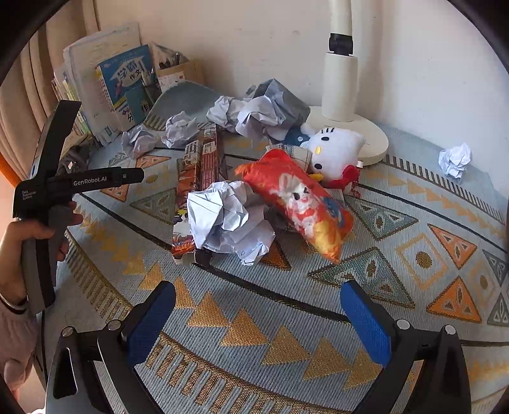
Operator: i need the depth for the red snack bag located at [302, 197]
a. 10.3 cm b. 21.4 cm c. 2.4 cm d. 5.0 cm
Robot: a
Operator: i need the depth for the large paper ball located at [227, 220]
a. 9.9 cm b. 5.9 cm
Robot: a
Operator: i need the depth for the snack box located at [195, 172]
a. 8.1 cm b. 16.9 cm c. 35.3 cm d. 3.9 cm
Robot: b
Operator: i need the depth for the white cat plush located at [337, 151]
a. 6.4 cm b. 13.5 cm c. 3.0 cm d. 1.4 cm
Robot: b
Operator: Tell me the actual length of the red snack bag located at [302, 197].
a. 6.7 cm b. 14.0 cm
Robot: a
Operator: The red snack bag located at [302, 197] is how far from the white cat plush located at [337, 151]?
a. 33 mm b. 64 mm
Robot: b
